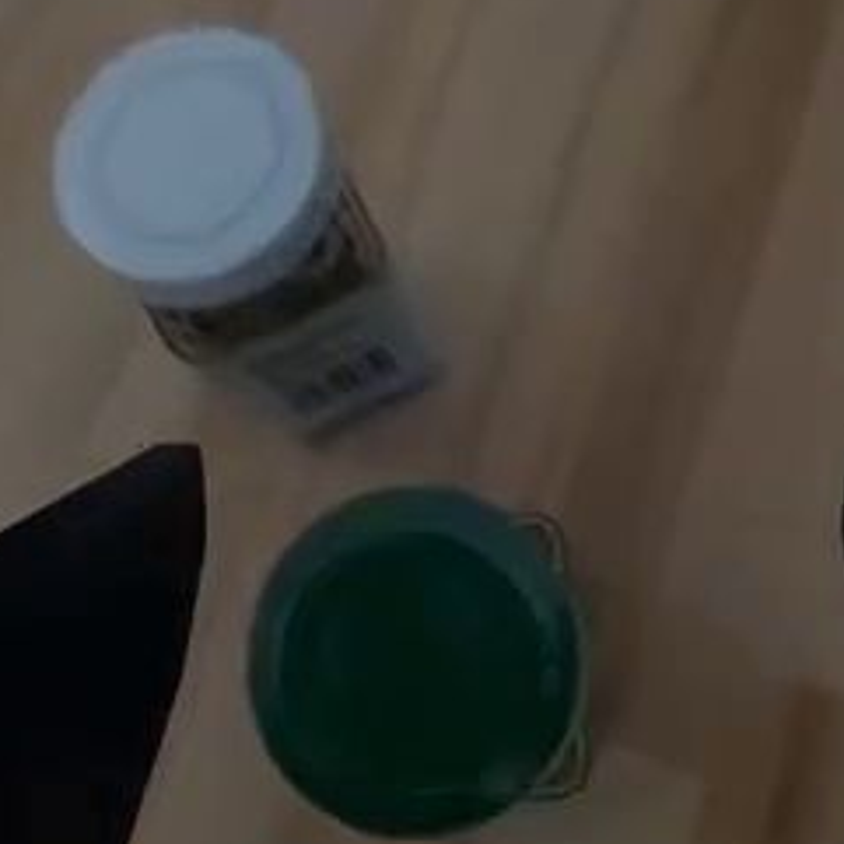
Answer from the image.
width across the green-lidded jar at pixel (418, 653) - 4 centimetres
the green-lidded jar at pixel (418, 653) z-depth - 15 centimetres
